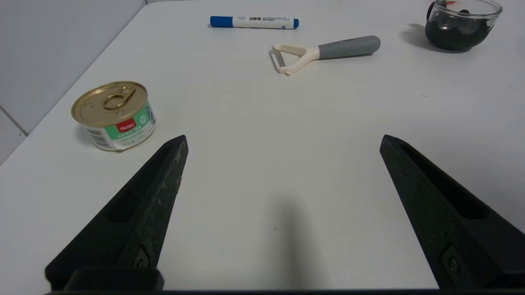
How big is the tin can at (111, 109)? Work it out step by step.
Physical span ≈ 8.1 cm
Edges: (102, 85), (126, 149)
Apparent span = √((126 - 102)² + (149 - 85)²) = 68 px
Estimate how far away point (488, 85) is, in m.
0.353
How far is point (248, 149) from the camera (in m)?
0.295
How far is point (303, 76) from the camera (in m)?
0.390
